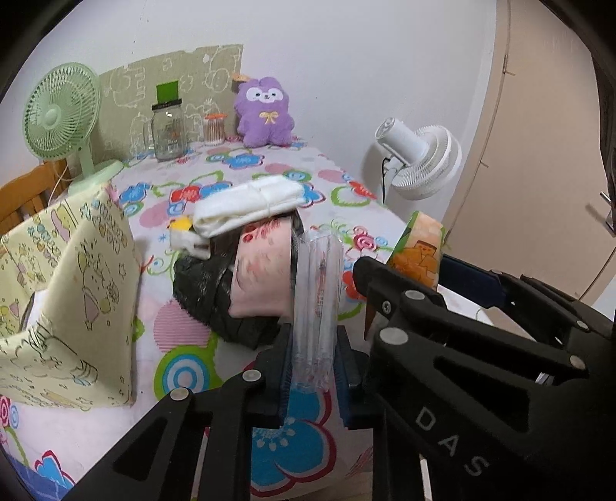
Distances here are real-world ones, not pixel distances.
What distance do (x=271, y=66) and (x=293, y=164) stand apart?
1.201 feet

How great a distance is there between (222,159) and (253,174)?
0.118m

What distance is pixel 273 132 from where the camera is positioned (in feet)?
1.582

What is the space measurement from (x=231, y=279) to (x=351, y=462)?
149 mm

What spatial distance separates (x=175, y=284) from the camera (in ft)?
0.547

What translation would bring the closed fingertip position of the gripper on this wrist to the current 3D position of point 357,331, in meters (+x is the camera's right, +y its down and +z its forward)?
(0.038, 0.015, 0.054)

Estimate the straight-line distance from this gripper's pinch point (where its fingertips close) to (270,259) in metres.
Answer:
0.049

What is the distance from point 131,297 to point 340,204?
281 millimetres

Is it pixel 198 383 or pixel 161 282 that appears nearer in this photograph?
pixel 198 383

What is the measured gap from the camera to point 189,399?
0.060 meters

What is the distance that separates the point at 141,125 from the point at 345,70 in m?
0.616

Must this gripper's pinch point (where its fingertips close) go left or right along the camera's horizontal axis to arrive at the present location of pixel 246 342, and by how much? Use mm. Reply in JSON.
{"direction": "left", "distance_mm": 44}

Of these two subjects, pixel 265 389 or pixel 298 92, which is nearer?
pixel 265 389

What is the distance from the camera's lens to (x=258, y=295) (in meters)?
0.145

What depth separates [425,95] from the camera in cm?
65.9

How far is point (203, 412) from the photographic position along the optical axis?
6.0cm

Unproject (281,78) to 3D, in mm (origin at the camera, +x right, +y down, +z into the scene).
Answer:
(-80, -535, 503)

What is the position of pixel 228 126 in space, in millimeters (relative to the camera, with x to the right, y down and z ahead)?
(-230, -402, 553)

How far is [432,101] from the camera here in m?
0.685

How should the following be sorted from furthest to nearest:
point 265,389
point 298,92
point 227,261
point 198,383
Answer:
point 298,92
point 227,261
point 198,383
point 265,389

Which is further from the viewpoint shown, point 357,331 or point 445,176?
point 445,176

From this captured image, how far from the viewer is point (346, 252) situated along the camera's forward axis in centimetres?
24.9

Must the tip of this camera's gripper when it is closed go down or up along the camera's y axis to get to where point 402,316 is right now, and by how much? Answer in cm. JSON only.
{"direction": "up", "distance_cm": 2.0}

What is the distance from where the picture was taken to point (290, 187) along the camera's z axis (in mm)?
164

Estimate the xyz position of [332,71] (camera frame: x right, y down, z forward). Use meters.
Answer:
(0.068, -0.596, 0.527)

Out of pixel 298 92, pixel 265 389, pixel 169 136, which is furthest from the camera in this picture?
pixel 298 92

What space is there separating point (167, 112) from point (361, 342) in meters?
0.552
